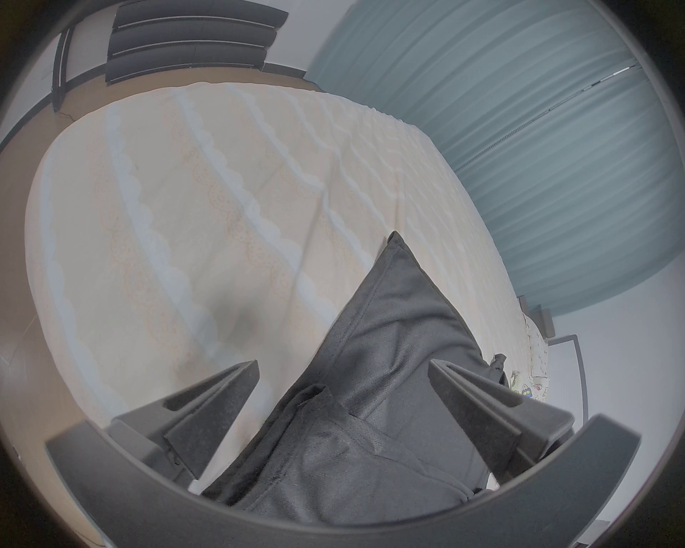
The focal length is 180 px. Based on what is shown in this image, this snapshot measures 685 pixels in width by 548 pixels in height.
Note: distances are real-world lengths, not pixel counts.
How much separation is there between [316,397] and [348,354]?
0.133 feet

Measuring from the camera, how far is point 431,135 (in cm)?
110.0

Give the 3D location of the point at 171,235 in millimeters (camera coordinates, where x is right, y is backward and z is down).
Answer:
(-111, -93, -25)

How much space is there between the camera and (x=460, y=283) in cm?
33.2

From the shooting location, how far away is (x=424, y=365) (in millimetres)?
185

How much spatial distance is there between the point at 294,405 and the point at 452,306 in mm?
259

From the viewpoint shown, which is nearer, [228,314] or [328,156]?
[228,314]

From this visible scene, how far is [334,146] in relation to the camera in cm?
23.8

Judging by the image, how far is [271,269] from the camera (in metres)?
0.130

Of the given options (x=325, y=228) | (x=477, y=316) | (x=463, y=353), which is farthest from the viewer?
(x=477, y=316)

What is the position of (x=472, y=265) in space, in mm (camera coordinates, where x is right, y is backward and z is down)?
(353, -436, -23)

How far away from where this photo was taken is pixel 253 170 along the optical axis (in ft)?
0.485

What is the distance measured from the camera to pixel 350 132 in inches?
11.35

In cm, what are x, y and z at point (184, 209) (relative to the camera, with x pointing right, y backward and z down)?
(-11.0, -10.2, -4.5)

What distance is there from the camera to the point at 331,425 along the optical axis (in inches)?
4.22

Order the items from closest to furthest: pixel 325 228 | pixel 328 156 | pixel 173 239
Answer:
pixel 173 239 → pixel 325 228 → pixel 328 156

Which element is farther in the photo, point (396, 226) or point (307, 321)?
point (396, 226)

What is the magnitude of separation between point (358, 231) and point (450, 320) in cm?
18.7

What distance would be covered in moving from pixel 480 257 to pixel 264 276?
66.8 cm

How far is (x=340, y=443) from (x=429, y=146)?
3.573 ft

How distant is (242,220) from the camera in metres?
0.128

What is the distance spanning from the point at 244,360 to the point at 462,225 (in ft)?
2.110
